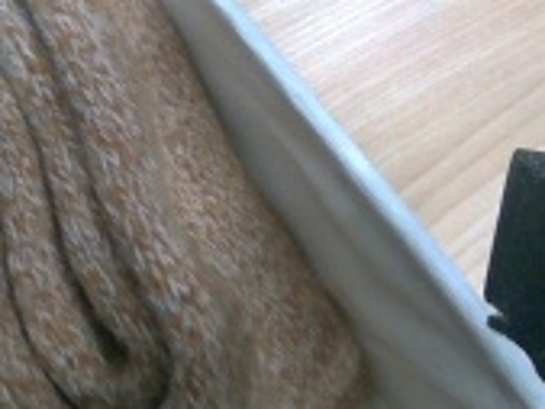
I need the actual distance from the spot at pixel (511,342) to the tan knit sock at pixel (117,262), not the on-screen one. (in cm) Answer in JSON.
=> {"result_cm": 6.5}
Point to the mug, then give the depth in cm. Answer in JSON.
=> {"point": null, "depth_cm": null}
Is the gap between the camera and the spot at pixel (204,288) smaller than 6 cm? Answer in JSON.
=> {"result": false}
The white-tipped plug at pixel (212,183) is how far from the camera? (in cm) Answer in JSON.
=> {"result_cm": null}
